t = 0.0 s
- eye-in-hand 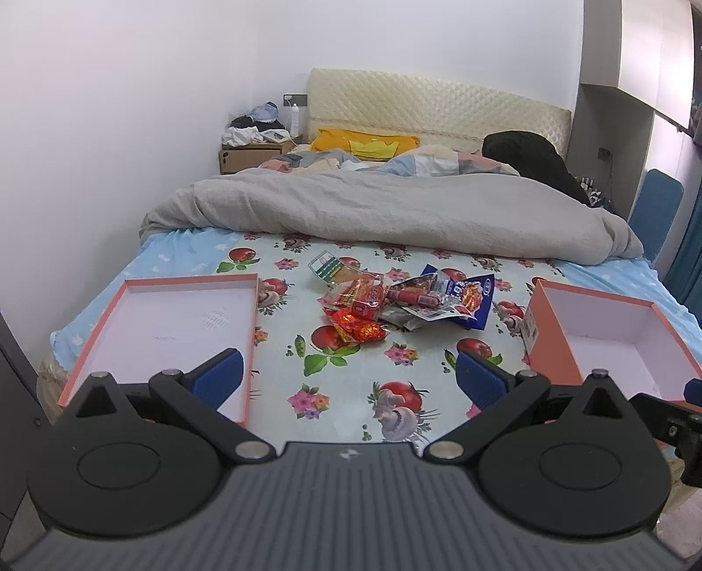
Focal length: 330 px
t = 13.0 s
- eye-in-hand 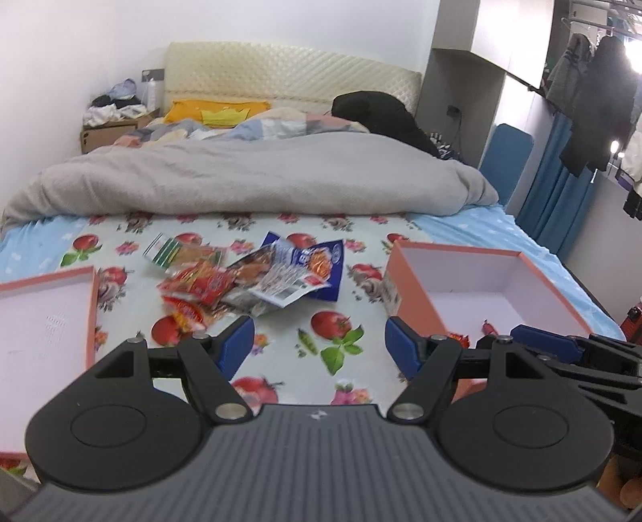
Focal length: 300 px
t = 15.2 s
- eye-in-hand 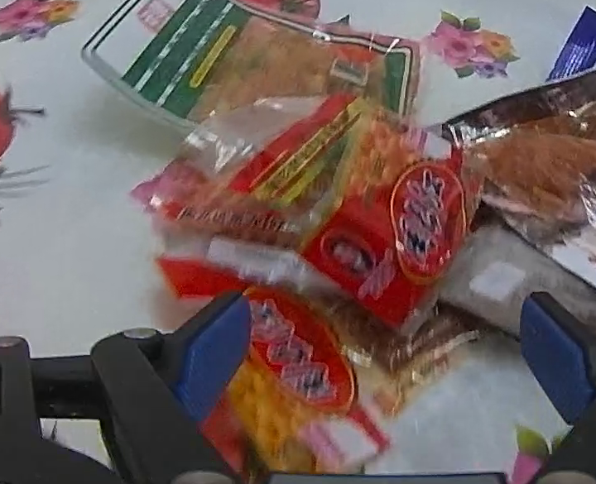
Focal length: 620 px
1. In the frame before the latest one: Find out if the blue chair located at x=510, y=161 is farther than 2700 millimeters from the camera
No
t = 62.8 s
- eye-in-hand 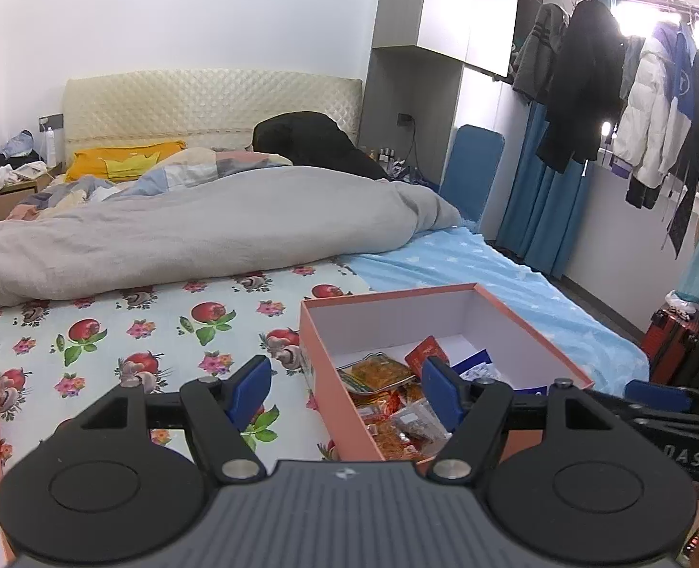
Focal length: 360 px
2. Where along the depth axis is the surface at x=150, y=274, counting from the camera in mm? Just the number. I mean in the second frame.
501
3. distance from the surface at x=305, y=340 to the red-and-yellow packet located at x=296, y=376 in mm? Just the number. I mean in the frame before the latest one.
17
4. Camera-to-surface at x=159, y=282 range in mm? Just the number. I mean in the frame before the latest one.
232
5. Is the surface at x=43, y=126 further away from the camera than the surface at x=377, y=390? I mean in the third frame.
Yes
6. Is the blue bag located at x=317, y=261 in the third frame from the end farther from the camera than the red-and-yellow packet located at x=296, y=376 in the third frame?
Yes
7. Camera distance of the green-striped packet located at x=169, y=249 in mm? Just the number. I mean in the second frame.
540
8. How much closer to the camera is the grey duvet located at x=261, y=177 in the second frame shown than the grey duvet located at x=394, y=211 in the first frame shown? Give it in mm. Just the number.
126
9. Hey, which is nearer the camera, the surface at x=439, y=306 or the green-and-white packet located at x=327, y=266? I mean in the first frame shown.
surface at x=439, y=306
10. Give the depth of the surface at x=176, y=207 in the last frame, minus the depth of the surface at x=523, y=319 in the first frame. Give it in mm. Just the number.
281
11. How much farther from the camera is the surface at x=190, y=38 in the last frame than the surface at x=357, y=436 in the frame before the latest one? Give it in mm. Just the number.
1320
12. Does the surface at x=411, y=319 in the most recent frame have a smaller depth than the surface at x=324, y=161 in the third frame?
No
